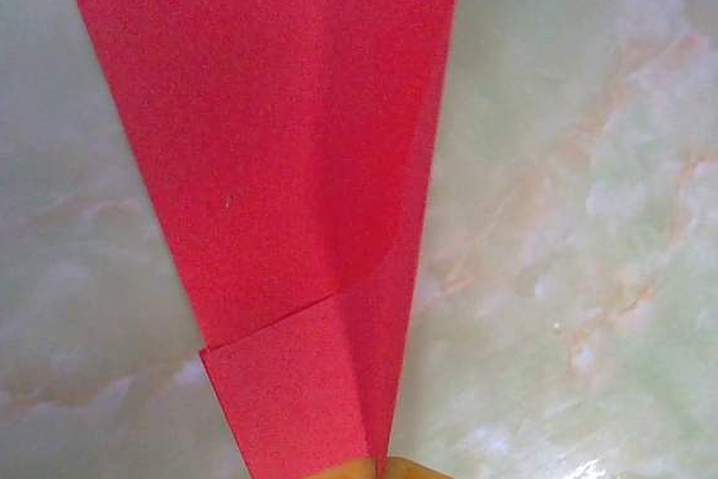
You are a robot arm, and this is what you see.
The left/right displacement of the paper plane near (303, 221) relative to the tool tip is 1.8 centimetres to the left.
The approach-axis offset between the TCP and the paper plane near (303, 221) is 4.3 centimetres.
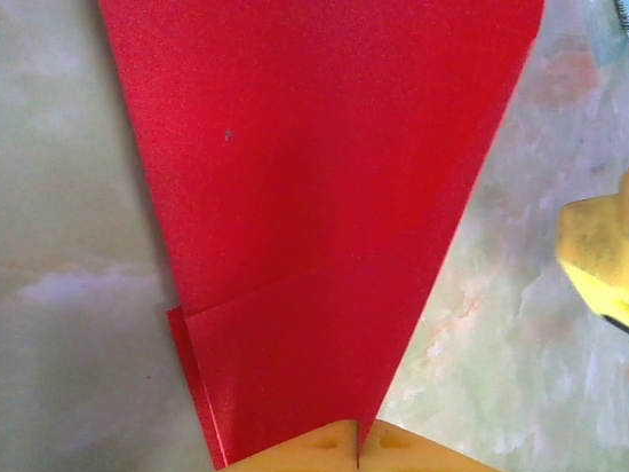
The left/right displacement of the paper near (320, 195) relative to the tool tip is 0.9 centimetres to the left.
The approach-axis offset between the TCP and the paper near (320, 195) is 2.4 centimetres.
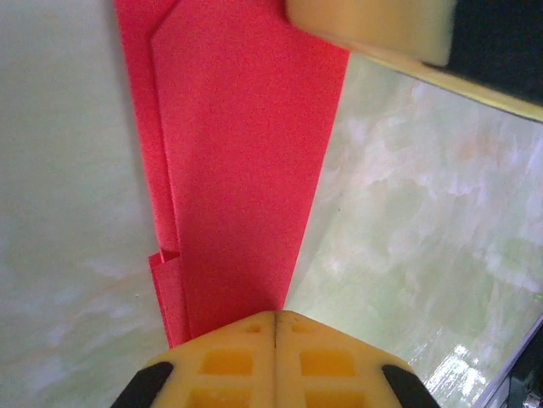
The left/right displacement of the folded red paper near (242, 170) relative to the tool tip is 0.8 centimetres to the left.
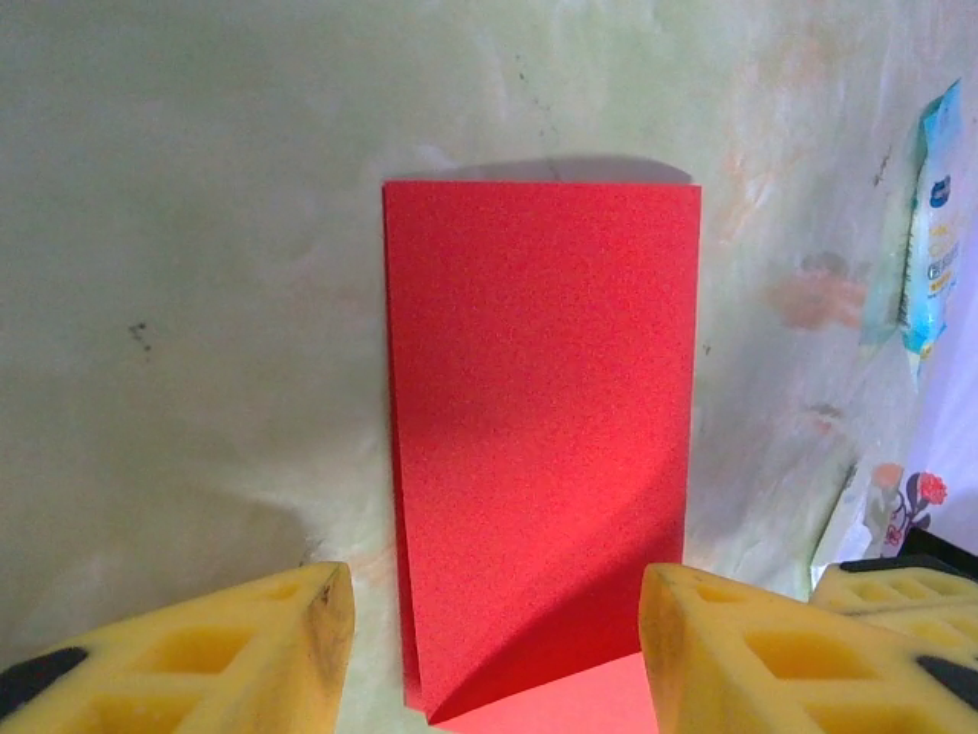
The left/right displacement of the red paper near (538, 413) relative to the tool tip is 0.8 centimetres to the right.
